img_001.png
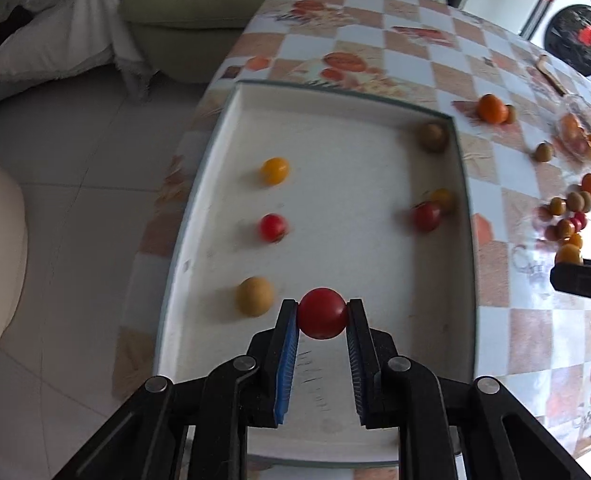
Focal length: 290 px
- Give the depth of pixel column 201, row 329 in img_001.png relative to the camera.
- Approximately 196 millimeters
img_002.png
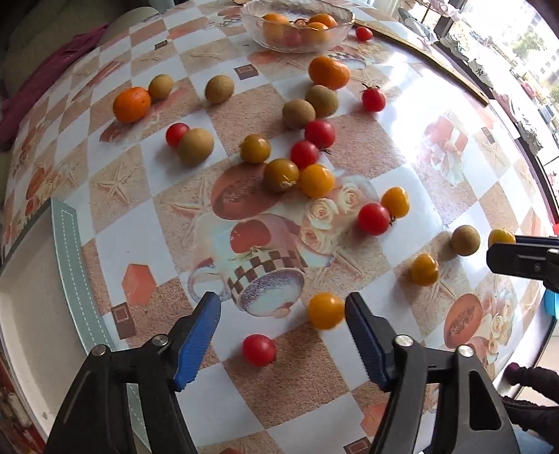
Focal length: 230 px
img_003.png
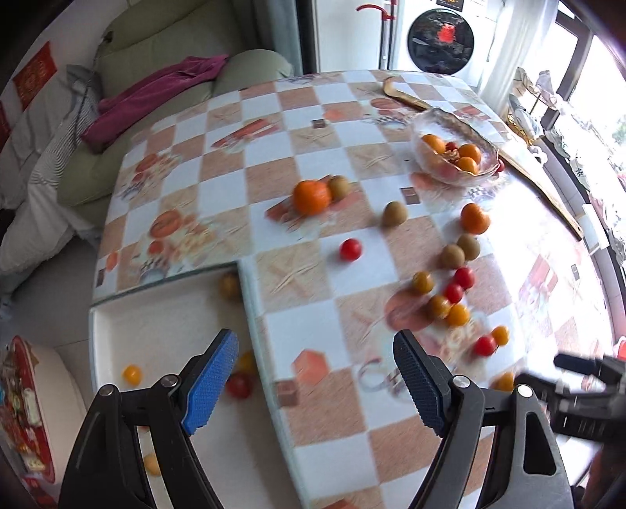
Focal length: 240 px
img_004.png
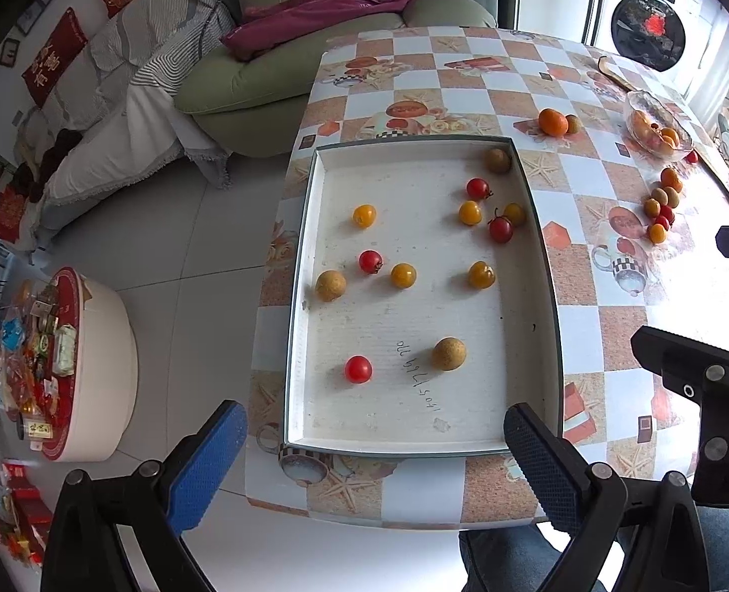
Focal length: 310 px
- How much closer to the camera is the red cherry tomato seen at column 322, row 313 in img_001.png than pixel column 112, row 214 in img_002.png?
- 39 millimeters
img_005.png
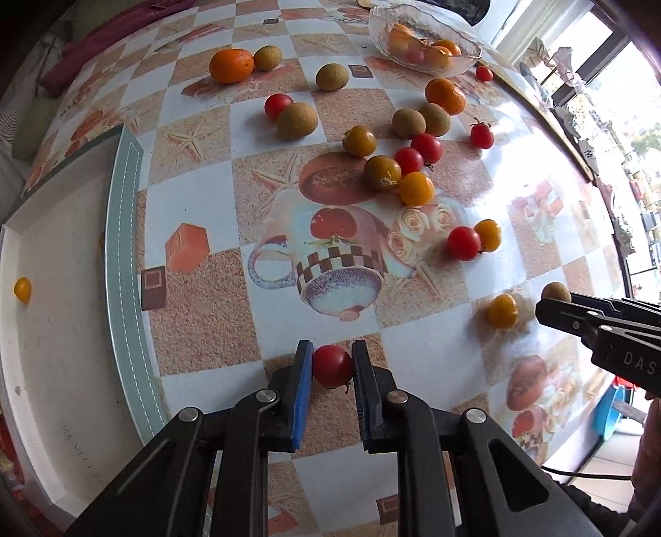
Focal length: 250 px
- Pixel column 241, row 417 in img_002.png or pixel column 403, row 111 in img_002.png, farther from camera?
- Pixel column 403, row 111 in img_002.png
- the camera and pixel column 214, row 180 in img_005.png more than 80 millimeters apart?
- Yep
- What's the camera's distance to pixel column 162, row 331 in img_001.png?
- Approximately 167 millimeters
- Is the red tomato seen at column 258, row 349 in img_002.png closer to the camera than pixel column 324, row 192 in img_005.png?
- Yep
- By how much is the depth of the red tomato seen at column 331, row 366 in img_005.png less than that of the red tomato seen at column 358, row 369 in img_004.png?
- 123 millimeters
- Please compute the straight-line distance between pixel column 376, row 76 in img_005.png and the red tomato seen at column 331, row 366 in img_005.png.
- Approximately 241 millimeters
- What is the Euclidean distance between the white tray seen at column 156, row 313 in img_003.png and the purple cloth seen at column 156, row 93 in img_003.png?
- Approximately 781 millimeters
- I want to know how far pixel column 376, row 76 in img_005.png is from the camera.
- Approximately 178 millimeters
